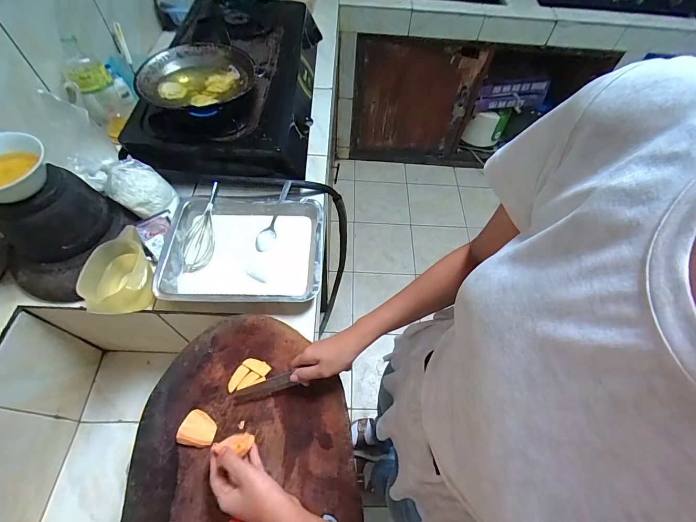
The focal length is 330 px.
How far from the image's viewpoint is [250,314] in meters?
0.60

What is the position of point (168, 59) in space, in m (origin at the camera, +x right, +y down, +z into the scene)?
(-0.383, -0.432, 0.711)

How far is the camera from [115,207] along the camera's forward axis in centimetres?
62.9

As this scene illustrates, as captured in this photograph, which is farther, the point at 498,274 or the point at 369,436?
the point at 369,436

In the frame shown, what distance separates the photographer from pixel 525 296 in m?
0.22

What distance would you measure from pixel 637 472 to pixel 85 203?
0.75m

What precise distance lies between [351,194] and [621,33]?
4.379 ft

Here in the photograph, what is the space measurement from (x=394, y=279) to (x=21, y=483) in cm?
128.1

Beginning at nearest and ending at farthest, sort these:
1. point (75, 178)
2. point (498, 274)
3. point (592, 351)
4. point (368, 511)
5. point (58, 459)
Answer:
point (592, 351) → point (498, 274) → point (75, 178) → point (58, 459) → point (368, 511)

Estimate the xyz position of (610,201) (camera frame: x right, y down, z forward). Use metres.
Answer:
(0.149, -0.034, 0.189)

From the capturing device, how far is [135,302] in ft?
1.86

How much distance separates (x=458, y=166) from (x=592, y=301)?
1.93m

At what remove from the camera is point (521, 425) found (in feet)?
0.67

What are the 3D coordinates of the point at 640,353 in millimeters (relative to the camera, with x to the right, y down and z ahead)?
(140, 45, 159)

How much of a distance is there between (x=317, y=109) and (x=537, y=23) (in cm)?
106.8

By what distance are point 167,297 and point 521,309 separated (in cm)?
55.8

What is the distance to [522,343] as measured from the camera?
21.7cm

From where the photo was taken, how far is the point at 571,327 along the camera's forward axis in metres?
0.19

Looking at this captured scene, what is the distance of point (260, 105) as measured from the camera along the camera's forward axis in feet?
2.43

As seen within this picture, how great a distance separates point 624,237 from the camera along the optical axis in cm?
18.4

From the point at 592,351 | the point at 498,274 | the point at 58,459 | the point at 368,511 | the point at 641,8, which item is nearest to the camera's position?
the point at 592,351

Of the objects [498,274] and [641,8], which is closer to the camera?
[498,274]
